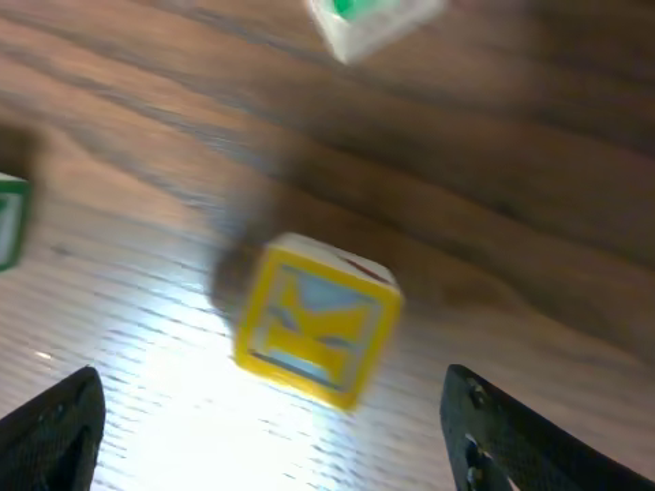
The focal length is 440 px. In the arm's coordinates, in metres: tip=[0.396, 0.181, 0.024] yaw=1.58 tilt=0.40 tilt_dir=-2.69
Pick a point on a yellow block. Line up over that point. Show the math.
Yellow block: at (325, 300)
Spot straight below the gripper: (269, 393)
Offset right in the image ~ 0.012 m
Offset up in the image ~ 0.022 m
Image right, in the arm's axes = (cos(yaw), sin(yaw)) = (cos(1.58), sin(1.58)) = (-0.009, 1.000)
Image up, in the arm's axes = (-sin(yaw), cos(yaw)) = (-1.000, -0.009)
Move = offset right * image right + offset up * image up = 0.012 * (-0.009, 1.000) + 0.022 * (-1.000, -0.009) = (-0.022, 0.012) m
Target = tip + move = (0.396, 0.181) + (-0.022, 0.012) = (0.374, 0.193) m
Distance to move = sqrt((-0.022)**2 + 0.012**2) = 0.025 m
Lined up before moving (within 0.02 m)? 0.025 >= 0.02, so no
